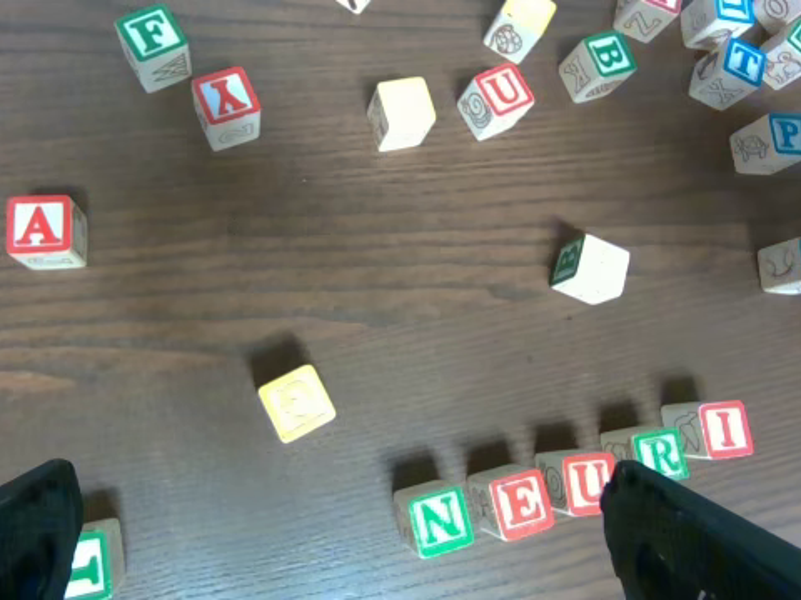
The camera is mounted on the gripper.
**Which direction, right or left in the image, do you nudge the green-lettered cube @ x=154, y=40 to move it farther from the yellow block @ x=297, y=405?**
left

**Counting sideways only, which of the pale cube @ x=594, y=260 or the green-lettered cube @ x=154, y=40 sits farther from the right side of the frame?**
the green-lettered cube

**If someone meant to list the yellow block @ x=297, y=405 and the pale cube @ x=594, y=260 from left to right but mistakenly went right to left, which would they name first, the pale cube @ x=594, y=260 or the yellow block @ x=297, y=405?**
the pale cube

